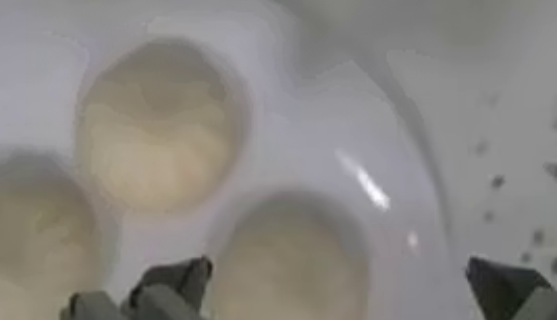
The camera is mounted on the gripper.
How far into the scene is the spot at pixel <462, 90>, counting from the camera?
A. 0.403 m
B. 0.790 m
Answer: A
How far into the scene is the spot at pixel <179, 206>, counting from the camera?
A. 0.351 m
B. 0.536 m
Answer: A
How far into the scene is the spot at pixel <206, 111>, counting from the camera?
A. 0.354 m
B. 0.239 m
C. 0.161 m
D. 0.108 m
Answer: A
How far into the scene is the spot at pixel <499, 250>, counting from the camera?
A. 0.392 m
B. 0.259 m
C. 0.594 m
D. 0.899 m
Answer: A
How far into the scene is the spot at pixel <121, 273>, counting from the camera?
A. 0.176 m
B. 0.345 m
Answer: B
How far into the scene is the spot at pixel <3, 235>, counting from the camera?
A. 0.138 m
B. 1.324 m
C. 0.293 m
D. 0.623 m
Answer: C
